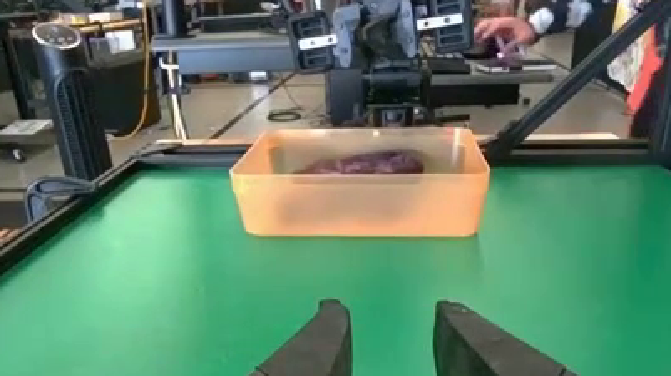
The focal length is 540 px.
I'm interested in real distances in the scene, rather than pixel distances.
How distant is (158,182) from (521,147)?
497 millimetres

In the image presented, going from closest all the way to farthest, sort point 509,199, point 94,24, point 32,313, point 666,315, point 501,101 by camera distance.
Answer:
point 666,315 → point 32,313 → point 509,199 → point 501,101 → point 94,24

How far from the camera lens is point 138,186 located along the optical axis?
0.72 meters

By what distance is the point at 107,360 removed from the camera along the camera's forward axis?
0.37 meters

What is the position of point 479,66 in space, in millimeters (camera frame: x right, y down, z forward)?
(295, -249, 1126)

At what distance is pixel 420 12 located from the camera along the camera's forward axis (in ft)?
1.82

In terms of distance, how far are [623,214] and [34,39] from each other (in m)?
1.55

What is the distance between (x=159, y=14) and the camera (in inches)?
44.95

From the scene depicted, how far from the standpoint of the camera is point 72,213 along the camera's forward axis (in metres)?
0.62

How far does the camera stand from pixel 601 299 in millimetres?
410

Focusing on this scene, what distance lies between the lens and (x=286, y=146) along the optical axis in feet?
2.31

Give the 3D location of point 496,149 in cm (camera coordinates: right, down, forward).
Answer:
(21.5, -5.1, 72.8)

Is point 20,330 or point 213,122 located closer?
point 20,330

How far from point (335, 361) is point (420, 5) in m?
0.53

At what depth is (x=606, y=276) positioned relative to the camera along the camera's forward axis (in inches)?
17.41

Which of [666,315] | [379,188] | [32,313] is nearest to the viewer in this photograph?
[666,315]

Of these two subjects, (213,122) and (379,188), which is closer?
(379,188)

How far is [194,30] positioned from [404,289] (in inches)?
38.38

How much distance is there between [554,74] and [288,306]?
875 mm

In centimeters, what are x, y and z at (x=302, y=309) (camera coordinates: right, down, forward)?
(-2.6, 9.6, 41.9)

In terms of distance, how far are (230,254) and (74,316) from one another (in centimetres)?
14.5

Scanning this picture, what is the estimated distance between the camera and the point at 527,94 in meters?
1.11

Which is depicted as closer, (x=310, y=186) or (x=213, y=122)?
(x=310, y=186)
